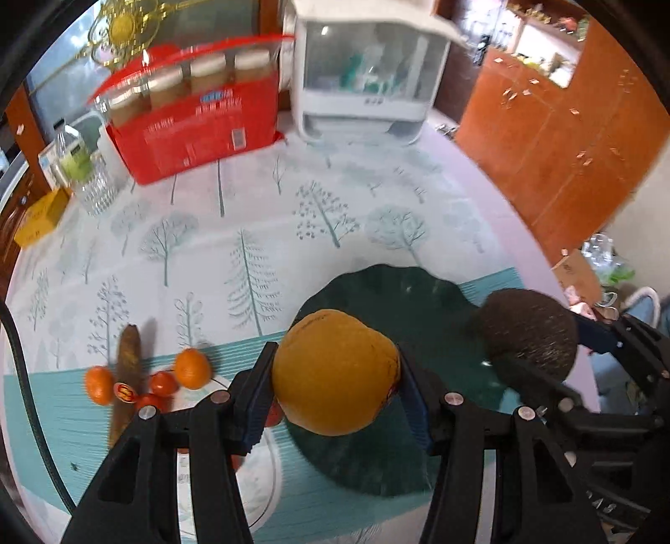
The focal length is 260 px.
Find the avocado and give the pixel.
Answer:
(528, 335)

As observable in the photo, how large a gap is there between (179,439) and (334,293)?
0.703 feet

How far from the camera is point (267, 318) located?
0.27 meters

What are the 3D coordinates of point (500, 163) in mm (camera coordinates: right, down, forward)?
(1255, -904, 1479)

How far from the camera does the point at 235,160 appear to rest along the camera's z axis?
39.8 cm

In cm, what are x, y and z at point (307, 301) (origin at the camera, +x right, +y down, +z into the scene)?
(-2.5, 1.8, 25.3)

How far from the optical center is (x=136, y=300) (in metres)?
0.26

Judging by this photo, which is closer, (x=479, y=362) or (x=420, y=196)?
(x=479, y=362)

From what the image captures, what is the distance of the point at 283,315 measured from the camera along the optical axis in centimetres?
27.4

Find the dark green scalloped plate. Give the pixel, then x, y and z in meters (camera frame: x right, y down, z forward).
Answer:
(402,293), at (0.077, 0.011, 0.280)

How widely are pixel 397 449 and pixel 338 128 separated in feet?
1.64

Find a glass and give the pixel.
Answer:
(94, 184)

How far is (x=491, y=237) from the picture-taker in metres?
0.36

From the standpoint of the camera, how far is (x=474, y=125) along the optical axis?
156.2cm

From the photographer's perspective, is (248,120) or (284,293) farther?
(248,120)

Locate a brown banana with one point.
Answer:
[126, 368]

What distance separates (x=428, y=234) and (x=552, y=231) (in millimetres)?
1614

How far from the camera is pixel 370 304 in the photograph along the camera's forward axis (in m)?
0.28

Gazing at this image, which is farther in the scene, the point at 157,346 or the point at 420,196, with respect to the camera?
the point at 420,196

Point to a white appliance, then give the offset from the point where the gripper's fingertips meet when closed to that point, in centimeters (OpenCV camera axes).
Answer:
(369, 71), offset (6.0, -39.1, 19.0)

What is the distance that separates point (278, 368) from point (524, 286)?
400mm

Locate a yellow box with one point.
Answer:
(36, 218)

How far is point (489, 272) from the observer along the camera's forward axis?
0.33 meters
